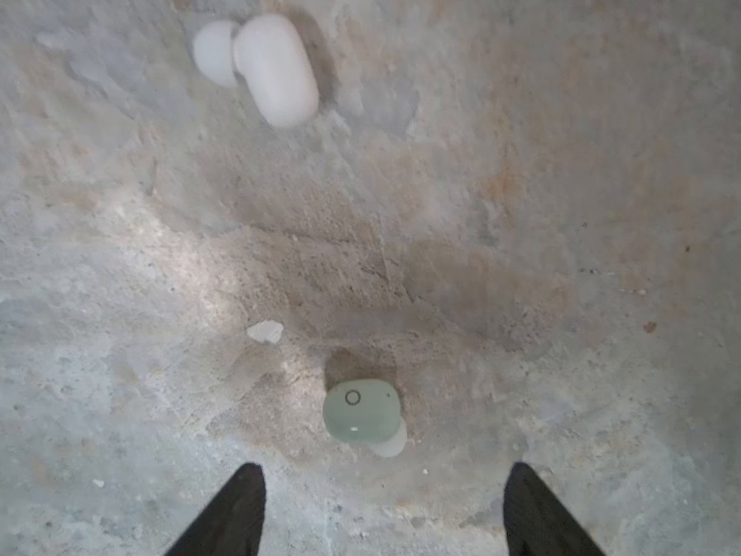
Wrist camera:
The mint bud at (x=361, y=413) is at a depth of 5 inches.
The width of the mint bud at (x=361, y=413) is 1 inch.
The Euclidean distance from the white bud at (x=272, y=67) to the mint bud at (x=361, y=413) measures 3 inches.
By my estimate, the white bud at (x=272, y=67) is 3 inches from the camera.
The camera sees the table at (x=630, y=181) at a depth of 4 inches.
